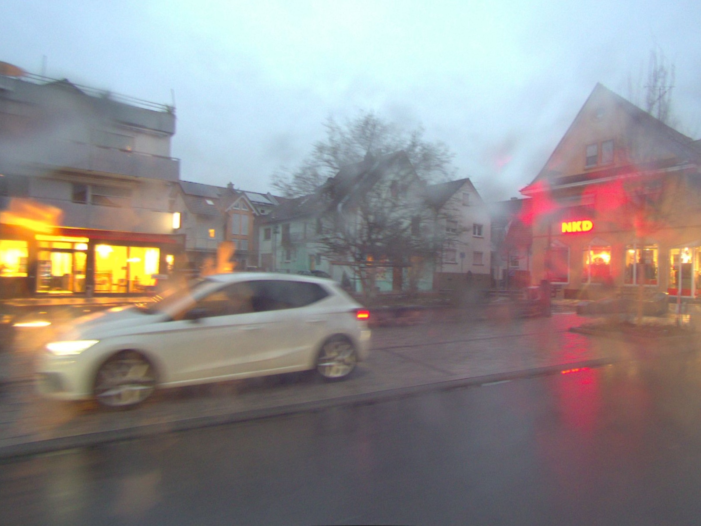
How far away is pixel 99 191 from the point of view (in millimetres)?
23450

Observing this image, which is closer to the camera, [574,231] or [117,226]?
[117,226]

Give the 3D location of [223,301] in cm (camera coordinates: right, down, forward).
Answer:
(-162, 47, 556)

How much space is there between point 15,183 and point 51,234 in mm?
3010

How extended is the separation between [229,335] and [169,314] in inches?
27.9

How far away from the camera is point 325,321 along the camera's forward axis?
5887mm

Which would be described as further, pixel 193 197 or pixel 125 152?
pixel 193 197

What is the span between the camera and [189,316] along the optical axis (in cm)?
510

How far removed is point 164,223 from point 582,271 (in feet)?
83.8

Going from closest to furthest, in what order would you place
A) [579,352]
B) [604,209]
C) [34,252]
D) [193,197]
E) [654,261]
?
[579,352], [34,252], [654,261], [604,209], [193,197]

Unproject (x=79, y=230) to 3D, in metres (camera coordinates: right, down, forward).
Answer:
(-13.34, -1.52, 21.81)

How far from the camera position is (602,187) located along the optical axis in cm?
2640

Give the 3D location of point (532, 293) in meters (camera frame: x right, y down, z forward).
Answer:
(6.29, 1.03, 14.70)

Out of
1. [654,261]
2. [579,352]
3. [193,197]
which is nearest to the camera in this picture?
[579,352]

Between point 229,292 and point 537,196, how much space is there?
28.8 metres

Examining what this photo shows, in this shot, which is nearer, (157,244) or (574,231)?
(157,244)

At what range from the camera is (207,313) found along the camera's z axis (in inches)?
205

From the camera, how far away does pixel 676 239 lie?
75.4 feet

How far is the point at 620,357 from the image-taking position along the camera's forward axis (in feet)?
25.6

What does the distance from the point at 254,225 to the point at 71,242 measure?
2627 cm

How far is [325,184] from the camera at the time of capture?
1371 centimetres

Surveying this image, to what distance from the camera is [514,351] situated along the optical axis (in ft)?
26.8

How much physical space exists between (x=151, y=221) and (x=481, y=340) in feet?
65.6
